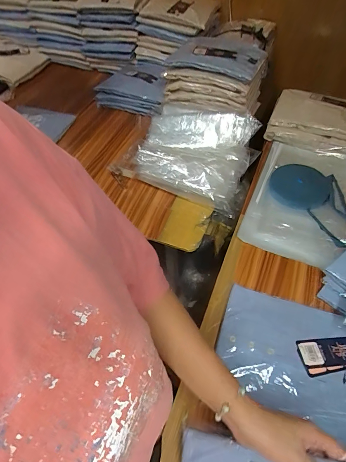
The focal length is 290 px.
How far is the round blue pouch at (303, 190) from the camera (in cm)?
70.1
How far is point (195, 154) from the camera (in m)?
0.706
